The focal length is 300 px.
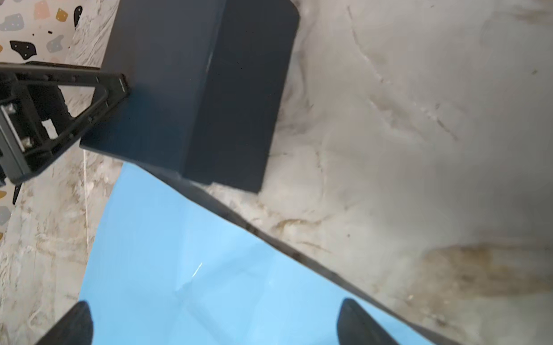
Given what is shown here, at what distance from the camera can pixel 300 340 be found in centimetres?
18.1

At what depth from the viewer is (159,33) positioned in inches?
6.84

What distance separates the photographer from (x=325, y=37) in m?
0.204

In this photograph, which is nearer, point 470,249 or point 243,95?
point 470,249

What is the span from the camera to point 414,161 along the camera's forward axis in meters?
0.167

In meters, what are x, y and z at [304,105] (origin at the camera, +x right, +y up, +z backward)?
(0.017, 0.042, -0.204)

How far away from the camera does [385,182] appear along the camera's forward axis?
173 mm

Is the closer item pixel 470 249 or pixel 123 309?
pixel 470 249

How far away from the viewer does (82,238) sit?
0.324 meters

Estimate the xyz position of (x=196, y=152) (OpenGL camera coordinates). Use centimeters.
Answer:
(-4.2, 1.0, -15.1)

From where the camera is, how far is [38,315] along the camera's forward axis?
1.149ft

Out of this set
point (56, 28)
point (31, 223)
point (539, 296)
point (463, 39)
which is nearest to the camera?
point (539, 296)

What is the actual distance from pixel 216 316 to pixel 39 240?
35.0cm

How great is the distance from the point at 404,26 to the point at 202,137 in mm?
127

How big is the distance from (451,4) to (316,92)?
7.8 centimetres

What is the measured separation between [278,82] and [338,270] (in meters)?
0.113

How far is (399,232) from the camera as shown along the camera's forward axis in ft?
0.545

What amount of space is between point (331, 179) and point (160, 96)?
11.0 centimetres

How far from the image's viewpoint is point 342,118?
189 millimetres

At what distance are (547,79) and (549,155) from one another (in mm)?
30

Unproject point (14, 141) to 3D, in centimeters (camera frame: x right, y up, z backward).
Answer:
(-15.1, 1.6, -14.6)

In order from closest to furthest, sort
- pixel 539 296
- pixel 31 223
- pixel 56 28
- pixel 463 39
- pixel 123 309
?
pixel 539 296 → pixel 463 39 → pixel 123 309 → pixel 31 223 → pixel 56 28
